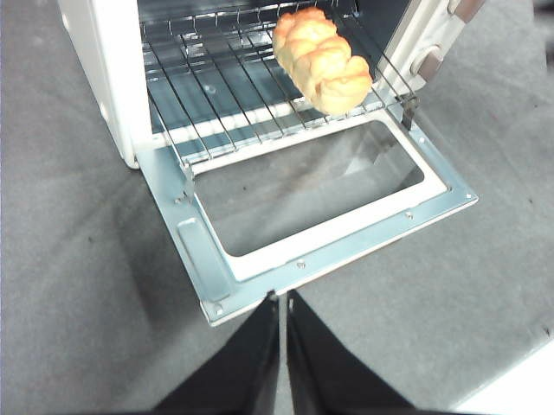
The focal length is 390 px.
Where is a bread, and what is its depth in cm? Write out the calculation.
Position in the image: (333, 79)
Endpoints: (281, 16), (357, 104)
Span in the image = √((357 − 281)² + (104 − 16)²) = 116 px
Physical span ≈ 11.2 cm
Distance = focal length × physical span / span in the image = 390 × 11.2 / 116 = 37.7 cm
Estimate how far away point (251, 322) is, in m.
0.095
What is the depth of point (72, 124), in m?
0.393
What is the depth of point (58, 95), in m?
0.408
